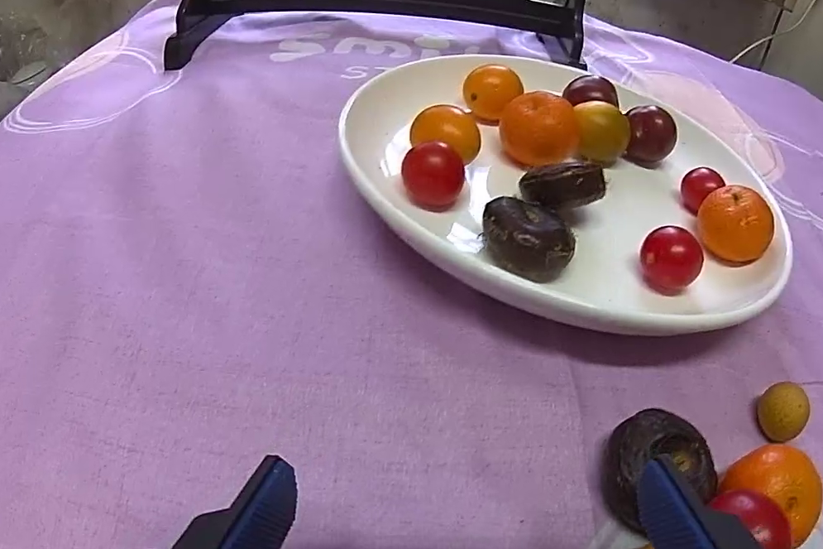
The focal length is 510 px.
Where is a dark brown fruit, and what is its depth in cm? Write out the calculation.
Location: (525, 239)
Edge pixels: (483, 220), (571, 259)
Apparent size = √((571 - 483)² + (259 - 220)²) = 96 px
Actual size ≈ 4.0 cm
Distance = focal length · actual size / apparent size = 510 · 4.0 / 96 = 21.2 cm
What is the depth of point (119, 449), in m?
0.144
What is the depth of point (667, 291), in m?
0.231
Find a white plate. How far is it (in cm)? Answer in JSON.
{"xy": [631, 202], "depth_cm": 27.8}
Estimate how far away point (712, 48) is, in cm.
94.4
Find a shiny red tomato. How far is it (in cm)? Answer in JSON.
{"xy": [700, 180], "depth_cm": 26.8}
